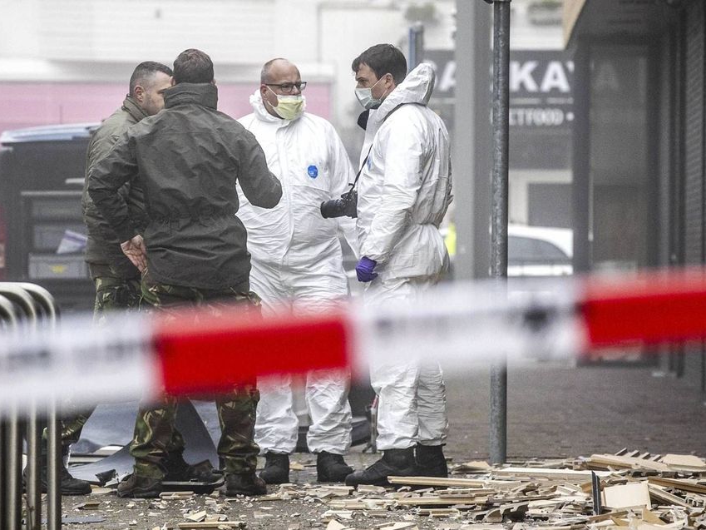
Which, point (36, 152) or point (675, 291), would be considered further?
point (36, 152)

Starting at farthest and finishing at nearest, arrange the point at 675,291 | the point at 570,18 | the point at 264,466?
the point at 570,18 → the point at 264,466 → the point at 675,291

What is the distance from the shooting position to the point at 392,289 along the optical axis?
12.4 metres

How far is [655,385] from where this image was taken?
24.1 meters

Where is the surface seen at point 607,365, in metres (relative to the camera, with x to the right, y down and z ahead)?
(2.69, 1.06, 28.45)

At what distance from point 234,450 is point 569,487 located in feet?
4.81

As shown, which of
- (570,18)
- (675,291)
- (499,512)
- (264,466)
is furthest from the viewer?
(570,18)

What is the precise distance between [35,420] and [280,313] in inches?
238

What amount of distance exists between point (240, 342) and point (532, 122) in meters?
60.5

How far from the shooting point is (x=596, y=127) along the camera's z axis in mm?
29060

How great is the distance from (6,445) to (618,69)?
73.6 ft

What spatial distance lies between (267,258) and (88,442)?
1519 mm

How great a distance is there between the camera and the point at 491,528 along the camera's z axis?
32.2 feet

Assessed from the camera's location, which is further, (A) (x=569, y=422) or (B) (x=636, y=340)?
(A) (x=569, y=422)

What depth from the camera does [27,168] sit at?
20067mm

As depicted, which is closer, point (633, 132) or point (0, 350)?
point (0, 350)

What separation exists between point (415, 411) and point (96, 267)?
1682mm

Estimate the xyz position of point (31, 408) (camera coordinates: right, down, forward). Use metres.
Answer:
(-0.89, 0.39, 7.42)

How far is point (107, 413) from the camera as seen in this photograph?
47.2 ft

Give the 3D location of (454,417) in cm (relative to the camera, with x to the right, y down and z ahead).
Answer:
(71, 107, 1894)

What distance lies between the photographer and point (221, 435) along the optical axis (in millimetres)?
12177

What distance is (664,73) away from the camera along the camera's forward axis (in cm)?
2780

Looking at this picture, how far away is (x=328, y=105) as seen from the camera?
7006 centimetres
